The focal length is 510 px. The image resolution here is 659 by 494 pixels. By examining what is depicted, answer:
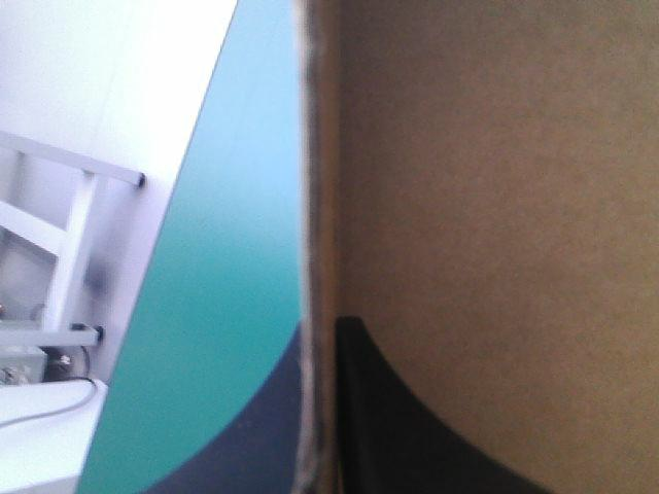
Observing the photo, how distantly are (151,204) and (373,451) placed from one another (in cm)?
136.1

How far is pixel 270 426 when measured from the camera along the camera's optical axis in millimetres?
74

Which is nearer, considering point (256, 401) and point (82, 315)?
point (256, 401)

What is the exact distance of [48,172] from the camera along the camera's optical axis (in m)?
1.736

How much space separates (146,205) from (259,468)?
137.9 centimetres

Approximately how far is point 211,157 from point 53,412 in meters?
0.957

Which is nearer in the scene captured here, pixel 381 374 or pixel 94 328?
pixel 381 374

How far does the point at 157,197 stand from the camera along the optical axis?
4.392 ft

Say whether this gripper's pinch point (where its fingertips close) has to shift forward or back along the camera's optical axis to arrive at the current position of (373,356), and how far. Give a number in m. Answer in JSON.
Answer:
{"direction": "back", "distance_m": 0.024}

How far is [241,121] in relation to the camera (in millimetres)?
458

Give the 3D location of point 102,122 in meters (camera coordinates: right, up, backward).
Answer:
(-0.679, 0.301, -1.562)

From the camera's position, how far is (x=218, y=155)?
46.6 cm

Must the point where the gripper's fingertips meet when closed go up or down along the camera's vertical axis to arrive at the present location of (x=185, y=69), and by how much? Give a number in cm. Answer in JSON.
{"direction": "up", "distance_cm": 44.3}

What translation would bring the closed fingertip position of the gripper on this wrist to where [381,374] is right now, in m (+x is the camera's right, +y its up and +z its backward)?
(0.008, 0.005, 0.030)

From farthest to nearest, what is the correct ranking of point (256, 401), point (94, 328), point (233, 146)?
point (94, 328)
point (233, 146)
point (256, 401)

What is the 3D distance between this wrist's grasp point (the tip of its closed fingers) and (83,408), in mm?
1260

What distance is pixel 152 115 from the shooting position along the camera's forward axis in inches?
55.88

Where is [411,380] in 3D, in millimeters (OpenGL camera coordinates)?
(24, -45, -144)

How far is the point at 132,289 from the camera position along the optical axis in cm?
132.6

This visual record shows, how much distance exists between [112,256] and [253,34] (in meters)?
1.085

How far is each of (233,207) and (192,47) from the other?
109.1cm

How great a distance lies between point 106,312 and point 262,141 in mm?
1109

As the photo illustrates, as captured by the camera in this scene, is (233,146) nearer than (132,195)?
Yes

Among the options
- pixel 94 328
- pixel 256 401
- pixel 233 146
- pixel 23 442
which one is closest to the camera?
pixel 256 401

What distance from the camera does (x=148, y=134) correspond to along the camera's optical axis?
1.413 metres

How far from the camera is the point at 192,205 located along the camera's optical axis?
18.66 inches

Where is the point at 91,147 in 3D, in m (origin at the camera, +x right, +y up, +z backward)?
(-0.714, 0.226, -1.564)
